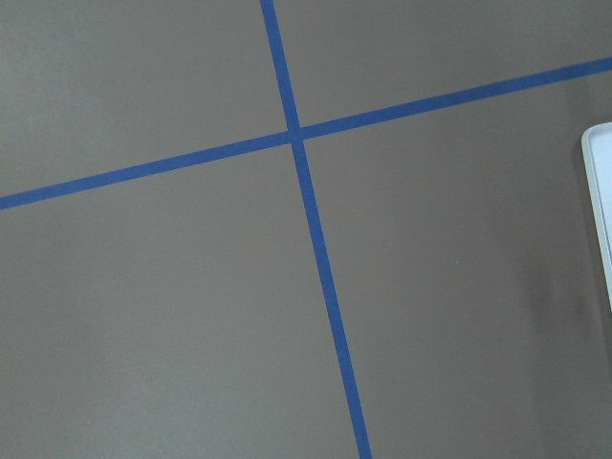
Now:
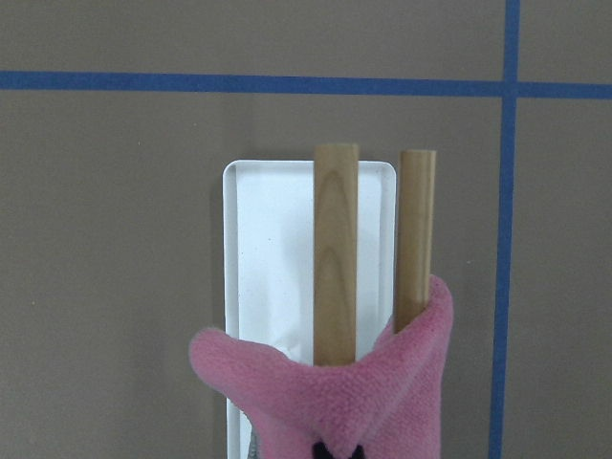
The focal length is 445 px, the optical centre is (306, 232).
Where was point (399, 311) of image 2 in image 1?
out of view
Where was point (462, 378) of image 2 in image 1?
out of view
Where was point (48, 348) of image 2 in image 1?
[461, 297]
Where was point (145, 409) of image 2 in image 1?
[539, 334]
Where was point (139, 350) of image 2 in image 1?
[525, 288]
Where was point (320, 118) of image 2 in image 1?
out of view
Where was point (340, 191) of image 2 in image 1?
out of view
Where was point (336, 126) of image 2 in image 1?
out of view
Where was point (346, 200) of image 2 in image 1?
out of view
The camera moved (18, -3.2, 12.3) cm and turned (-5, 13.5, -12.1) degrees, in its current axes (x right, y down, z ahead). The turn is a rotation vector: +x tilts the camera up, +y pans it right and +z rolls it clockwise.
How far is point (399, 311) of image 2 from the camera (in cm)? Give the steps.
Same point in image 1: out of view, so can't triangulate
Depth by eye ≈ 18.5 cm
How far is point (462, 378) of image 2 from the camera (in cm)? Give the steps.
Same point in image 1: out of view, so can't triangulate
Depth by eye ≈ 30.9 cm
